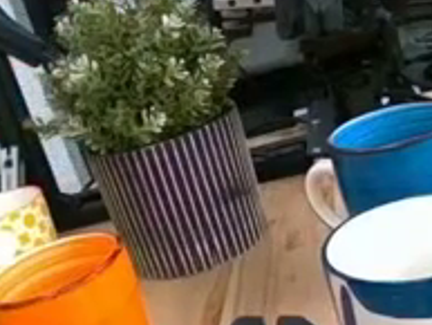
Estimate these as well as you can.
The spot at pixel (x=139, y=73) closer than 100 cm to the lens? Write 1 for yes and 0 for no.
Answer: 1
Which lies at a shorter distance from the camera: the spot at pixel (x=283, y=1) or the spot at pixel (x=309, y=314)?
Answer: the spot at pixel (x=309, y=314)
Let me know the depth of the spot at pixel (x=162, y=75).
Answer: ~55.6 cm
